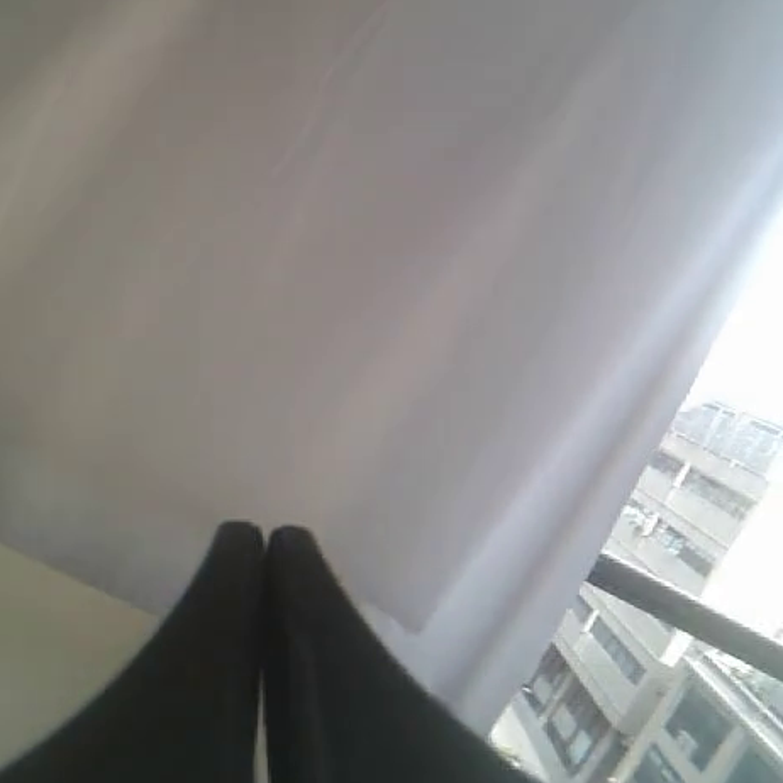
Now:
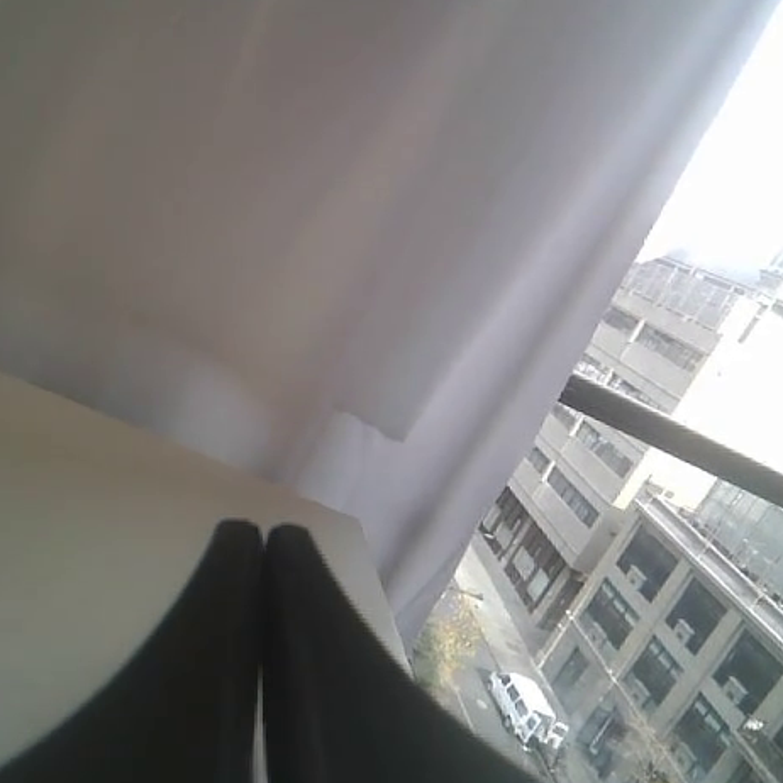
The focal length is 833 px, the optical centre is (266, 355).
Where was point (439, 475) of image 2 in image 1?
[454, 670]
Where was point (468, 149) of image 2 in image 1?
[482, 357]
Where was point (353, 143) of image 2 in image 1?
[372, 346]
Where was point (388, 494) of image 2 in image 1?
hidden
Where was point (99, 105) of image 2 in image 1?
[138, 304]
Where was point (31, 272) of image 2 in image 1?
[63, 450]
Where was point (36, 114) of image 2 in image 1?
[80, 309]
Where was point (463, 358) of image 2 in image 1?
[478, 553]
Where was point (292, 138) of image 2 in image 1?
[315, 339]
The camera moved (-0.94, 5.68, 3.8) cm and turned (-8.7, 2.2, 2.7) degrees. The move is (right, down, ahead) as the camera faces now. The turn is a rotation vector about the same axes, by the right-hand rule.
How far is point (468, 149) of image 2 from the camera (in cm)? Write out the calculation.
Same point in image 1: (482, 357)
Lens distortion: small
Without the rotation = (482, 357) rotated by (8.7, -2.2, -2.7) degrees = (447, 221)
Parallax in y = 221 − 149 = 72 px
Pixels from centre = 221 − 355 = -134 px
Depth = (focal length × move down − pixels from centre × move ahead) ÷ parallax = (833 × 5.68 − (-134) × 3.8) ÷ 72 = (4731.44 − (-509.2)) ÷ 72 = 5240.64 ÷ 72 = 72.8 cm
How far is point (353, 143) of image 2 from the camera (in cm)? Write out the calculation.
Same point in image 1: (372, 346)
Lens distortion: small
Without the rotation = (372, 346) rotated by (8.7, -2.2, -2.7) degrees = (337, 214)
Parallax in y = 214 − 143 = 71 px
Pixels from centre = 214 − 355 = -141 px
Depth = (focal length × move down − pixels from centre × move ahead) ÷ parallax = (833 × 5.68 − (-141) × 3.8) ÷ 71 = (4731.44 − (-535.8)) ÷ 71 = 5267.24 ÷ 71 = 74.2 cm
